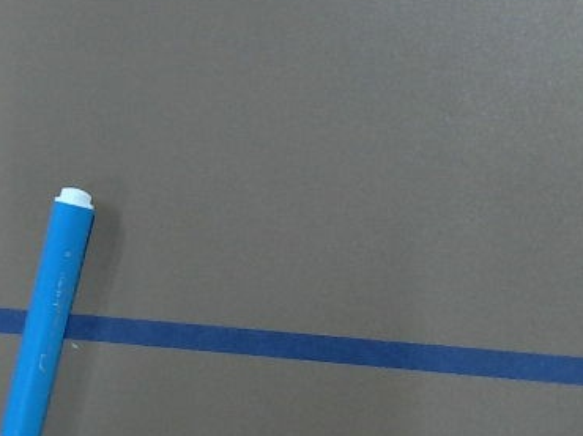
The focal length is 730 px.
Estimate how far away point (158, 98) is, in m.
0.29
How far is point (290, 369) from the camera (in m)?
0.28
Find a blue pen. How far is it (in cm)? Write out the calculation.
Pixel: (73, 213)
Endpoints: (18, 357), (56, 366)
Apparent size = √((56 − 18)² + (366 − 357)²) = 39 px
Real size ≈ 1.5 cm
Distance = focal length × real size / apparent size = 730 × 1.5 / 39 = 28.1 cm
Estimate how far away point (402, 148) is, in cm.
27.3
